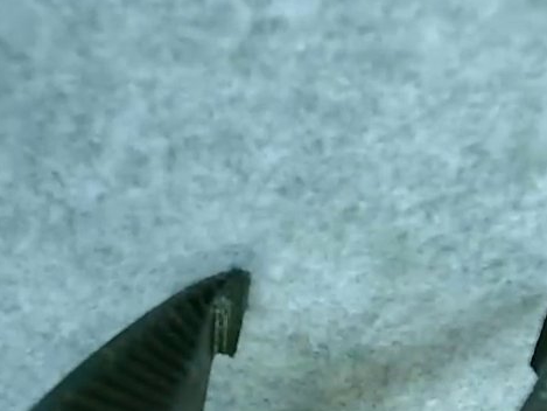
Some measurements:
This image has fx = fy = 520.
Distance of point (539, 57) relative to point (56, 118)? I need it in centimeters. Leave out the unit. 7.3
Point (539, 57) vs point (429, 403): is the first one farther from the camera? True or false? False
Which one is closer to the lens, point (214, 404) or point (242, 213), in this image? point (242, 213)
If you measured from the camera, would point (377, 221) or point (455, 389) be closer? point (377, 221)
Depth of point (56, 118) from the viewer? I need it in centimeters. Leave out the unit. 8.1
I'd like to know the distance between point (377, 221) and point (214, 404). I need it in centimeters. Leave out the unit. 7.2
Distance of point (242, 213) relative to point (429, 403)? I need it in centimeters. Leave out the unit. 8.5
